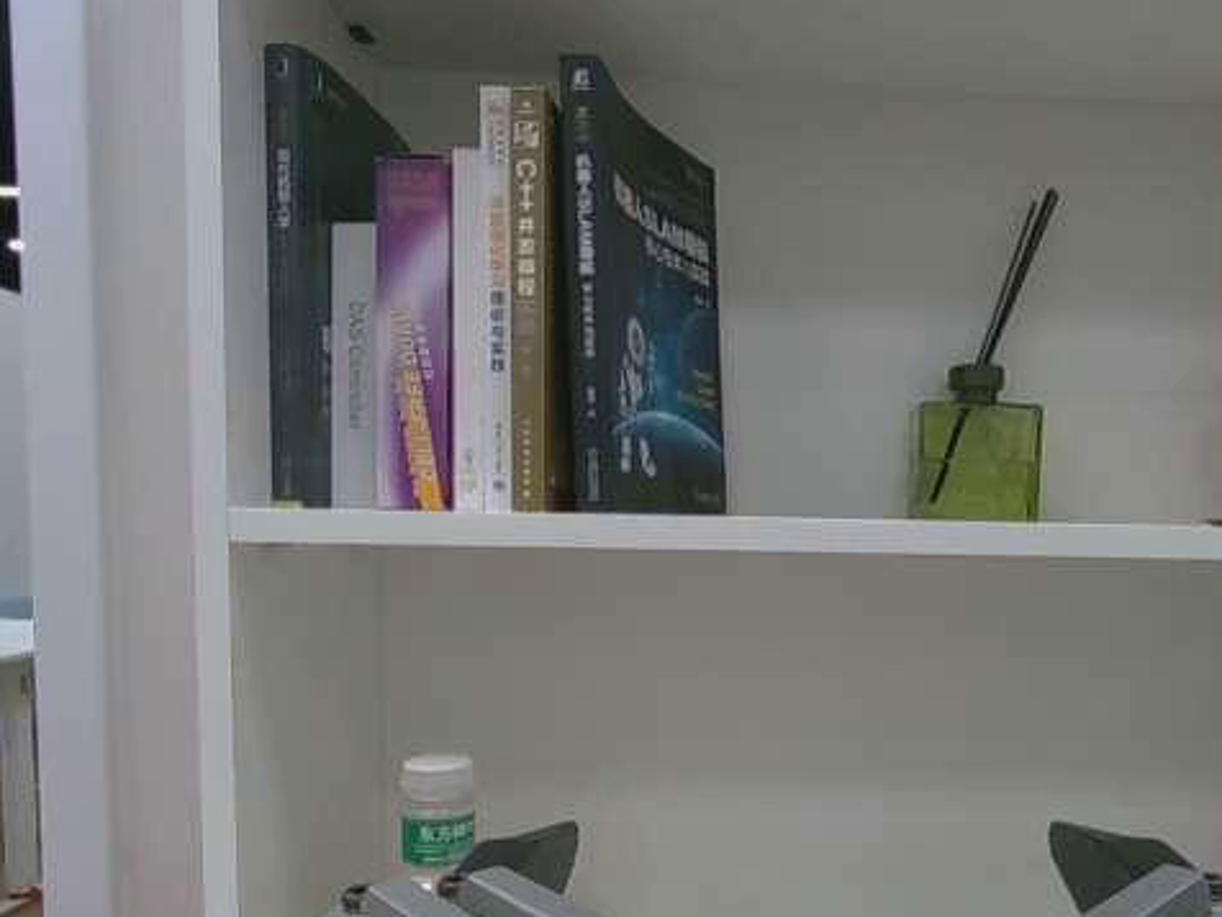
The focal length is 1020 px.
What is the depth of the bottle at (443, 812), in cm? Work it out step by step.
Actual size: about 3.9 cm
Opposite edges: (401, 812), (473, 812)
Size in the image = 473 - 401 = 72 px
Depth = focal length * actual size / size in the image = 1020 * 3.9 / 72 = 55.2 cm
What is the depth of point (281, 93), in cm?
54.9
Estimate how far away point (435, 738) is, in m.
0.770
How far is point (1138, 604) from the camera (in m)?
0.786
